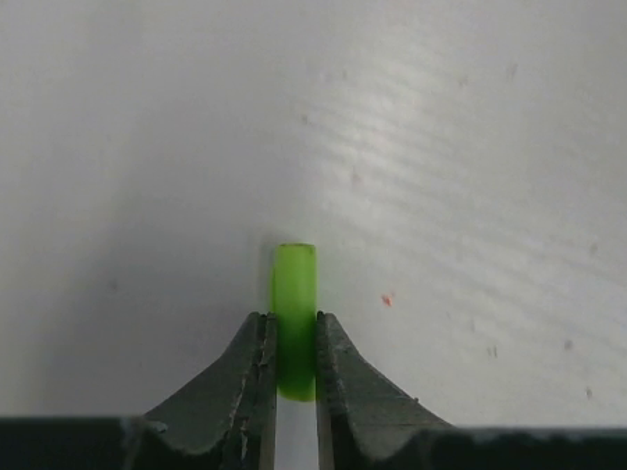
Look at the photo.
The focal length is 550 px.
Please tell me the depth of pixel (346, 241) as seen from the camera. 15.0 cm.
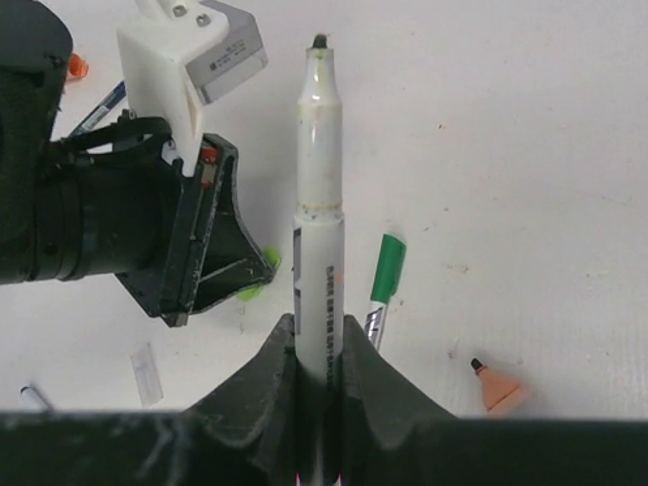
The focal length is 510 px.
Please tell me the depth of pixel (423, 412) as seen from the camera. 7.8 cm.
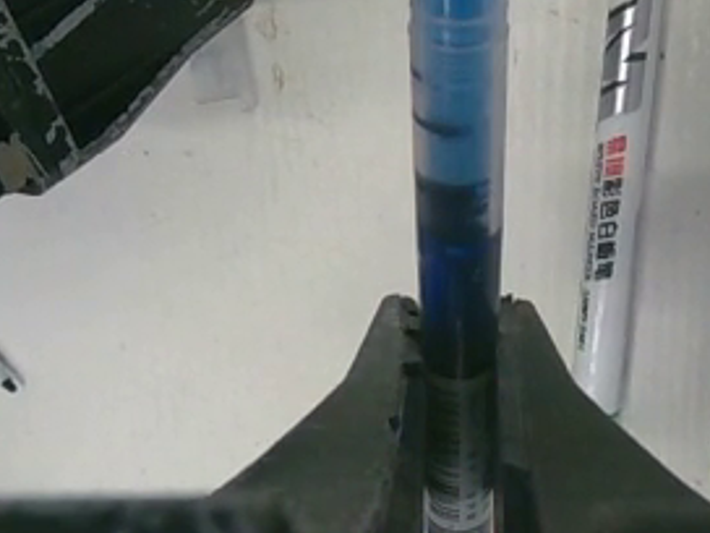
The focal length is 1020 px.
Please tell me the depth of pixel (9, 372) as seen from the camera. 36.5 cm.
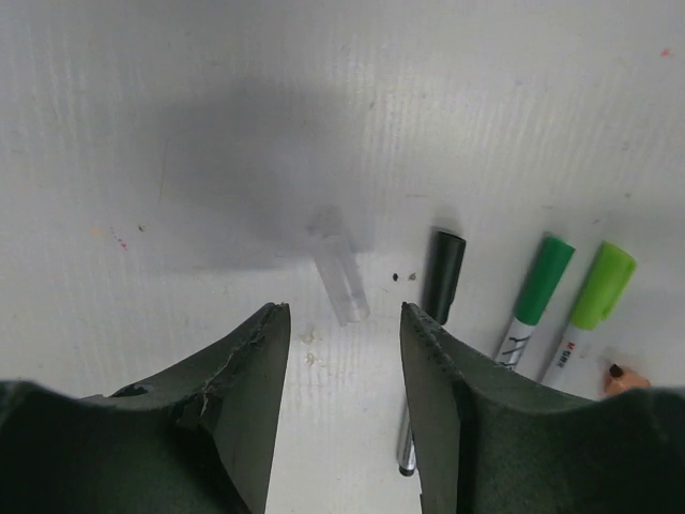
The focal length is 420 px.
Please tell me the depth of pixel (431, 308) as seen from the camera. 18.0 cm.
